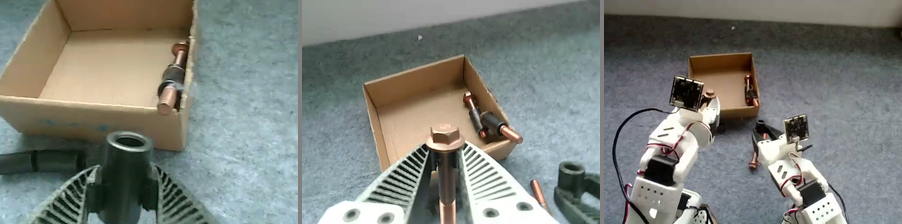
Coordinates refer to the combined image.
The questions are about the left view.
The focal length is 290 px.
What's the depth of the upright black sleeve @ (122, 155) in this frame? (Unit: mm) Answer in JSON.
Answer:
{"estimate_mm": 102}
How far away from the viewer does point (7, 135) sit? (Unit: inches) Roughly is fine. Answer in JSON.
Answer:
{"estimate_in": 11}
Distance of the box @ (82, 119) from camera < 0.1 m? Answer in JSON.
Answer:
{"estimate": false}
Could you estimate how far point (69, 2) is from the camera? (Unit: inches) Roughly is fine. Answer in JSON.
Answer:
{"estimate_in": 12}
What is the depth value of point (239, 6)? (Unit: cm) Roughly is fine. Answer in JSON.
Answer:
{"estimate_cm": 31}
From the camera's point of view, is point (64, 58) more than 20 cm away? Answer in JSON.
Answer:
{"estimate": true}
